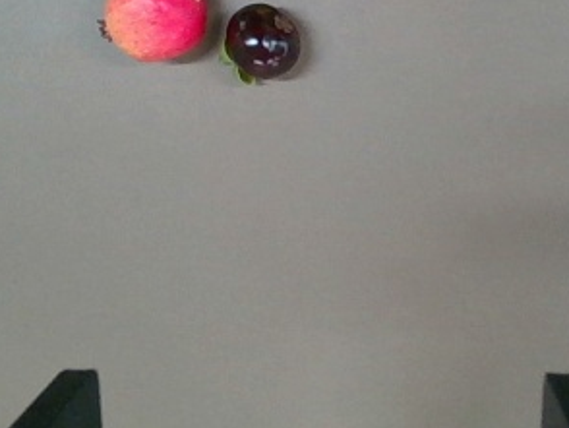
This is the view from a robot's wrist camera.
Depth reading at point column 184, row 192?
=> about 67.7 cm
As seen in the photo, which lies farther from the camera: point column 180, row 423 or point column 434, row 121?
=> point column 180, row 423
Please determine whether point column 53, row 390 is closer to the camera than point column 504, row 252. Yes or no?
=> yes
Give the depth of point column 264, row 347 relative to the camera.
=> about 70.2 cm
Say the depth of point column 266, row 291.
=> about 68.8 cm
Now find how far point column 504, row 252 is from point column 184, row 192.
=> about 28.4 cm
